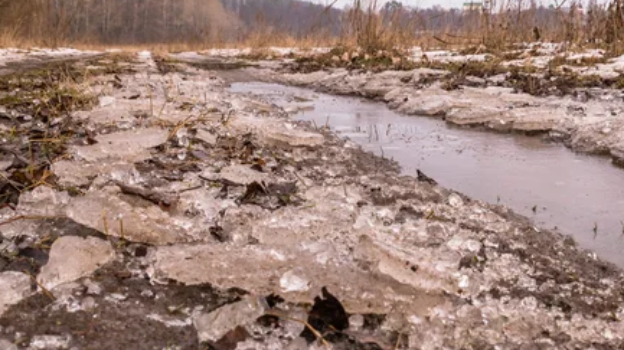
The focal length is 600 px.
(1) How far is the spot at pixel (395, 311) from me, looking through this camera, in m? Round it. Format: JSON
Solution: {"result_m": 0.64}
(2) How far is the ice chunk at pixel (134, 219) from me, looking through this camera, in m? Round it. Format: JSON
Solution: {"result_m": 0.79}
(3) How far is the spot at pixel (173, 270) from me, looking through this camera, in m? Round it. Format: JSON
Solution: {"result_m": 0.69}
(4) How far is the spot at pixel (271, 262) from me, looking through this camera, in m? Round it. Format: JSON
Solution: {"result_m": 0.68}
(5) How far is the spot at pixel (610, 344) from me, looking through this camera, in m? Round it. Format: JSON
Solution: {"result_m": 0.61}
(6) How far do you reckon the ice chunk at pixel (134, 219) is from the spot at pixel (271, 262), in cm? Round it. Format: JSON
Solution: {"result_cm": 23}
